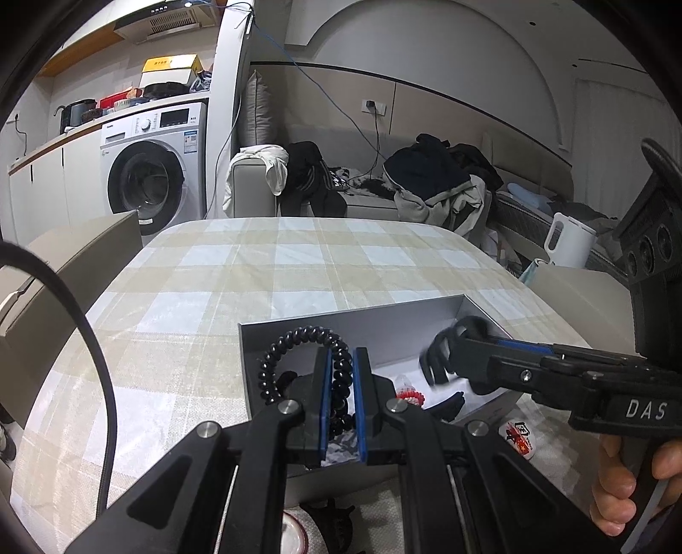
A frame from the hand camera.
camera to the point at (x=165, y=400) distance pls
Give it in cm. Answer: 15.6 cm
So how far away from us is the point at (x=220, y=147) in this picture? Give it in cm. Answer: 100.9 cm
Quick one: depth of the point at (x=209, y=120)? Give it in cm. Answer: 92.2 cm
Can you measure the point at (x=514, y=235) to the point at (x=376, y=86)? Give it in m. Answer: 1.504 m
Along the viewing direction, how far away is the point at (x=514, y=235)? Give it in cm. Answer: 166.2 cm
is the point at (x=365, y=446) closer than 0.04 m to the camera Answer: no
